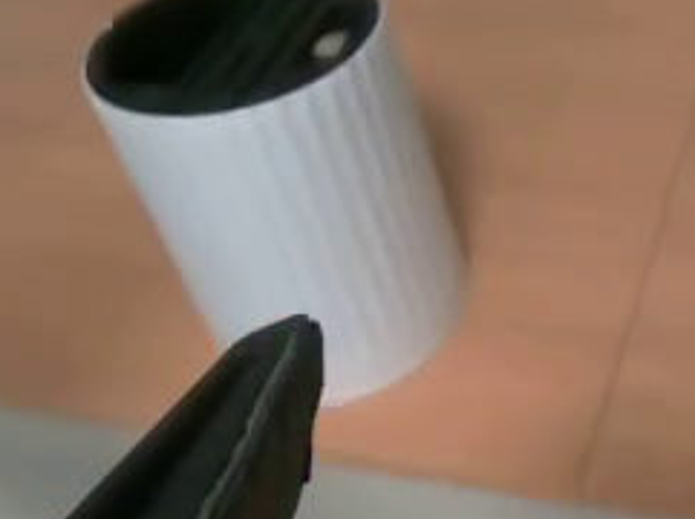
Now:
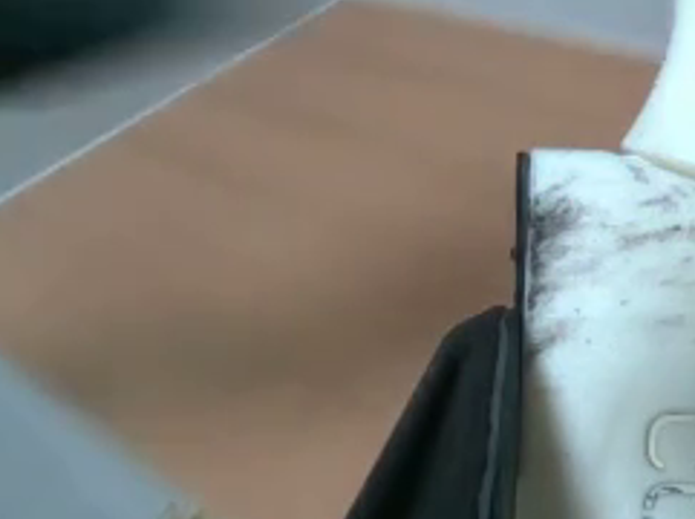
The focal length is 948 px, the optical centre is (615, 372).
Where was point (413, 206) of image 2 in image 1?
out of view
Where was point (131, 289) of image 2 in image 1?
out of view
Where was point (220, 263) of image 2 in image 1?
out of view
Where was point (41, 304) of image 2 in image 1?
out of view
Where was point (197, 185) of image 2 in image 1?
out of view
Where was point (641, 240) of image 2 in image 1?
out of view
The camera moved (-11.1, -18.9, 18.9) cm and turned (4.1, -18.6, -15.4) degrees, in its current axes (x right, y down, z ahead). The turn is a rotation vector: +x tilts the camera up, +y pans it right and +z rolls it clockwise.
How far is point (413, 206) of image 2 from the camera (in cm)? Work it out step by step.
Same point in image 1: out of view, so can't triangulate
Estimated depth: about 83.8 cm
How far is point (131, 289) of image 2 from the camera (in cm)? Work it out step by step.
Same point in image 1: out of view, so can't triangulate
Estimated depth: about 80.3 cm
